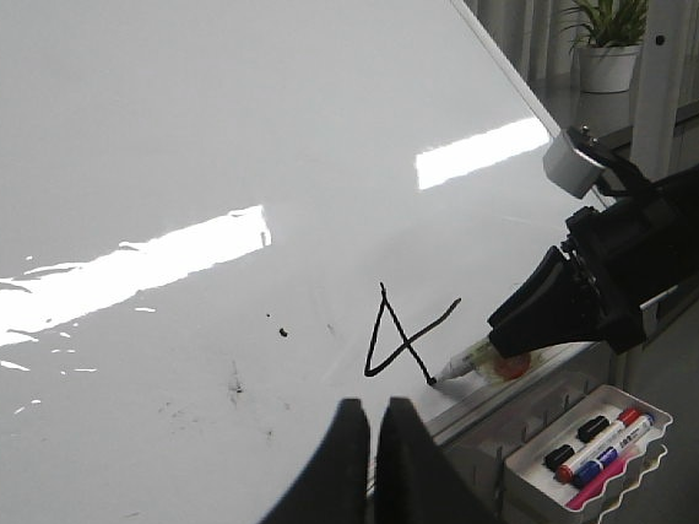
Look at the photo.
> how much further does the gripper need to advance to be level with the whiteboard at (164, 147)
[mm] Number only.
355
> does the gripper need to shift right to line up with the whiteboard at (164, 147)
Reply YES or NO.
NO
